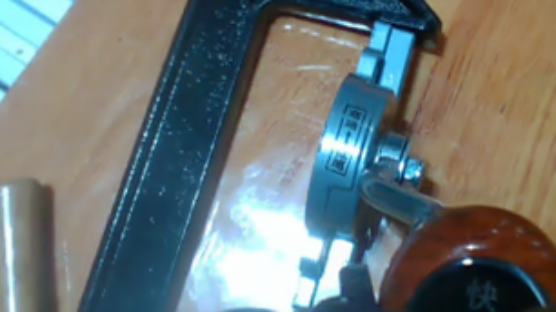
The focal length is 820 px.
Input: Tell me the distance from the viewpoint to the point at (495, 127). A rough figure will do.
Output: 43 centimeters
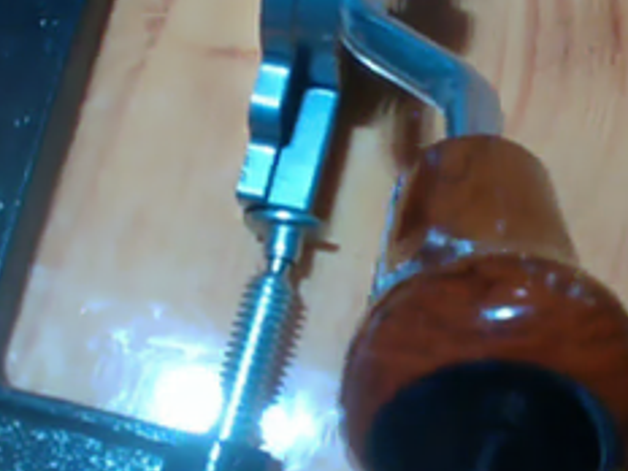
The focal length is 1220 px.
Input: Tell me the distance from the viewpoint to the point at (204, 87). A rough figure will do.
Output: 39 centimeters
